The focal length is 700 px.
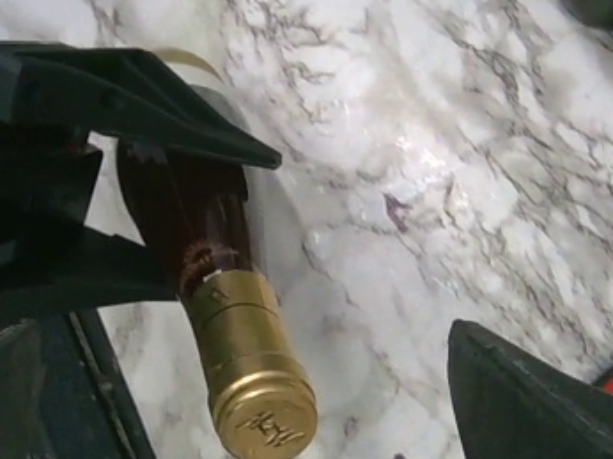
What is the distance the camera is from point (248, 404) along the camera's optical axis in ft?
0.61

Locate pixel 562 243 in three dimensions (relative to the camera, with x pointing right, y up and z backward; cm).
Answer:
(14.5, -0.8, -40.2)

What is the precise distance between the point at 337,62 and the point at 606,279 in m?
0.21

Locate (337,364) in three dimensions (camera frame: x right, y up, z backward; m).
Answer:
(0.018, -0.081, -0.420)

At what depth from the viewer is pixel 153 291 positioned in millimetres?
295

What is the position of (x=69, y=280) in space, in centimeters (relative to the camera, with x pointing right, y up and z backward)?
(-9.5, -2.1, -27.4)

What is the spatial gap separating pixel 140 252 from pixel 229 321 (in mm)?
120

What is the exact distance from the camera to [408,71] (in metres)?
0.45

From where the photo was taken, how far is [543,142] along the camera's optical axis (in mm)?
417

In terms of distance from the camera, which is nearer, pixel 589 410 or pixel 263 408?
pixel 589 410

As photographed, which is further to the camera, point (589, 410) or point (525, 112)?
point (525, 112)

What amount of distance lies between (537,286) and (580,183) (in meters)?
0.06

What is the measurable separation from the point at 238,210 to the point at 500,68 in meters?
0.24

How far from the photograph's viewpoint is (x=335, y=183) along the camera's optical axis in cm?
44.6

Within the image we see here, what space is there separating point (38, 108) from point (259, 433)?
126 mm

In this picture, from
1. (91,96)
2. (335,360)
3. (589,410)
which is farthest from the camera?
(335,360)

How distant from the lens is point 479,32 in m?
0.44

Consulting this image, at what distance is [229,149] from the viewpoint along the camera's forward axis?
27.9cm

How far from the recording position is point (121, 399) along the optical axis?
0.46 meters

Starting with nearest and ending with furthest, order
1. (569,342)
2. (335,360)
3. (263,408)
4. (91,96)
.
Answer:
(263,408), (91,96), (569,342), (335,360)

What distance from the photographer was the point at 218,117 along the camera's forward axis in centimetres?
29.5

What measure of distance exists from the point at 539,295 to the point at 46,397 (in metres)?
0.33

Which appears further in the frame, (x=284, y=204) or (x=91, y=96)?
(x=284, y=204)
